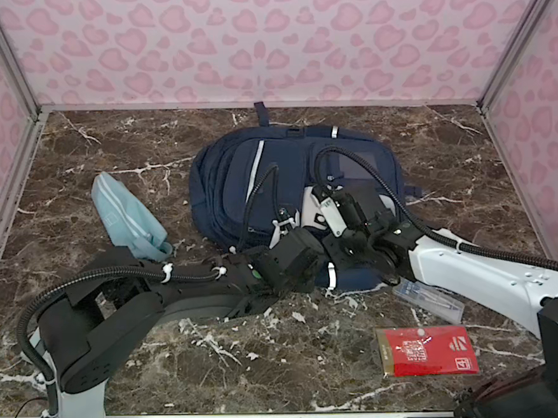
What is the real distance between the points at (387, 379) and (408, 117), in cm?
64.4
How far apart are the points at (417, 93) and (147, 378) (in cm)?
93.6
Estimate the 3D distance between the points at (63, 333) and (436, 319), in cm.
69.0
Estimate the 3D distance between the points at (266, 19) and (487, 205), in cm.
63.5
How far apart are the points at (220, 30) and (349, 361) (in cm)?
73.2
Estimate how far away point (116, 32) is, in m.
1.10
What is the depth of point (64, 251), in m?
0.98
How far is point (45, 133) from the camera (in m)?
1.19
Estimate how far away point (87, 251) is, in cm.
97.8
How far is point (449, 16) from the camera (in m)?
1.07
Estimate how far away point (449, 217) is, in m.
1.02
